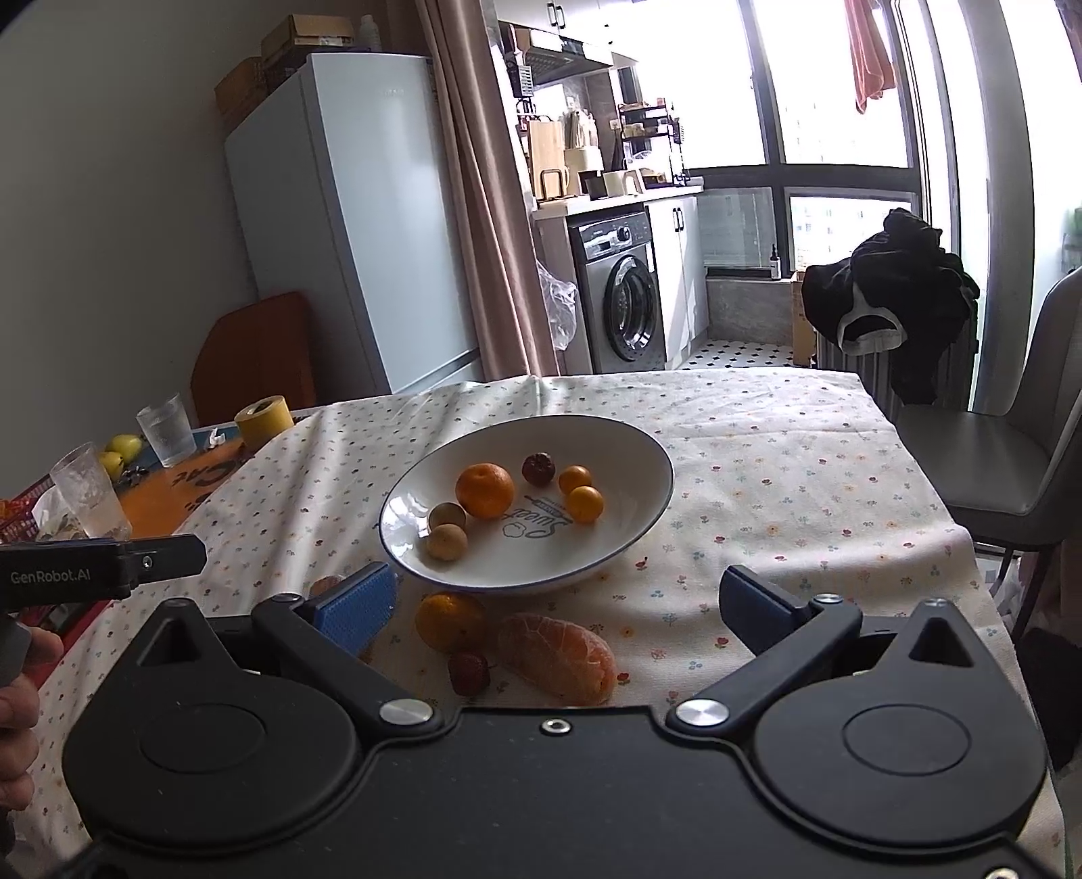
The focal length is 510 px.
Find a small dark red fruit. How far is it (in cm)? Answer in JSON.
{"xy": [468, 671], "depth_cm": 24.1}
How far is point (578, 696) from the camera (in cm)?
22.8
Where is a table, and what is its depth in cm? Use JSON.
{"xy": [778, 467], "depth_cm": 37.7}
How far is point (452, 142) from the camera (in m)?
1.149
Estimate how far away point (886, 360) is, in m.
1.032
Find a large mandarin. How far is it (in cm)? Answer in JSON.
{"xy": [484, 489], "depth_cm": 36.3}
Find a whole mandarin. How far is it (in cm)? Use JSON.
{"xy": [450, 621], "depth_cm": 25.7}
